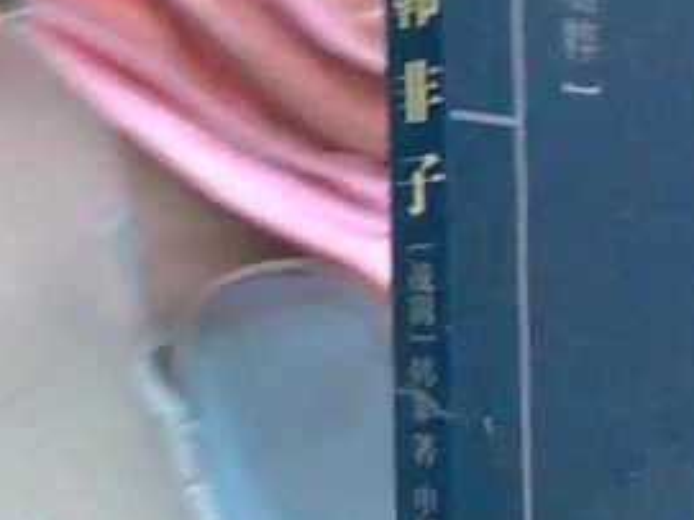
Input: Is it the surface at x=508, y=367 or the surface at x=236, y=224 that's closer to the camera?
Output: surface at x=508, y=367
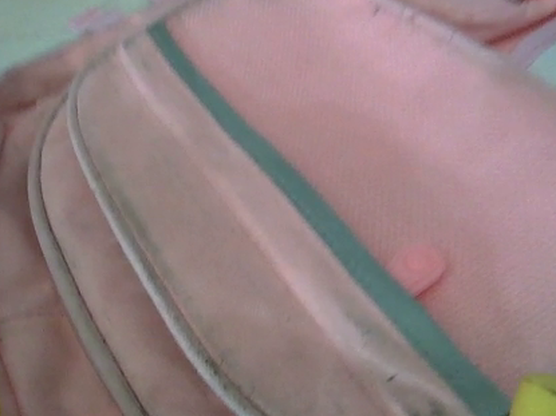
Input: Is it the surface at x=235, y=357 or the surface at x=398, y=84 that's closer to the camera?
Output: surface at x=235, y=357
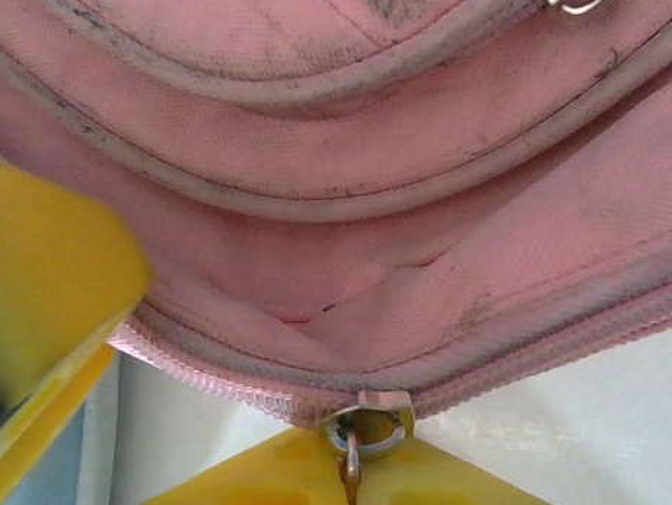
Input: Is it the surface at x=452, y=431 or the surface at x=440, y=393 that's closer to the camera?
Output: surface at x=440, y=393
